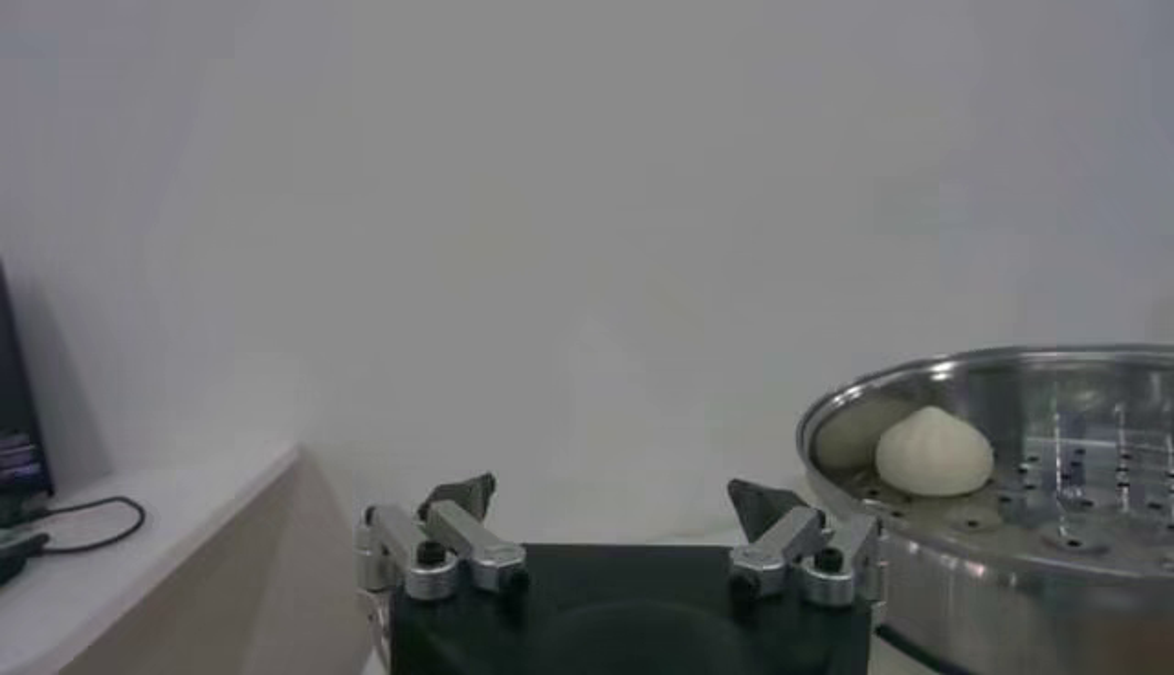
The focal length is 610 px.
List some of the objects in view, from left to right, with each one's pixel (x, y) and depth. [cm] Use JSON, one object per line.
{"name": "black monitor", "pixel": [24, 474], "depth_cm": 62.3}
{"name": "white steamed bun", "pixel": [934, 452], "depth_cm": 42.3}
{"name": "metal steamer pot", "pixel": [1063, 564], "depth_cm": 23.2}

